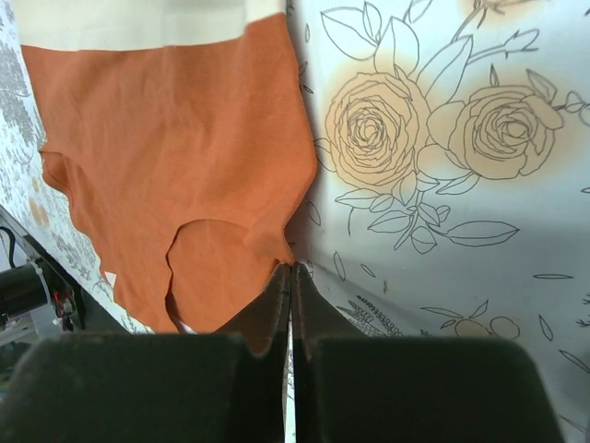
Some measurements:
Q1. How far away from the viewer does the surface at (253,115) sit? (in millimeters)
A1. Somewhere near 152 mm.

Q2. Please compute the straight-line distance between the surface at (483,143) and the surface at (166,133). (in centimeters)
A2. Approximately 16.8 cm.

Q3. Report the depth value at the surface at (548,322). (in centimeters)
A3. The surface at (548,322) sits about 10.6 cm away.

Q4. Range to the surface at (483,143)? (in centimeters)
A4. Around 10.4 cm.

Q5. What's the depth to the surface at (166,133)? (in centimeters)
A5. The camera is 20.8 cm from the surface at (166,133).

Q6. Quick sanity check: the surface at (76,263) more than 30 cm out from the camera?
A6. yes

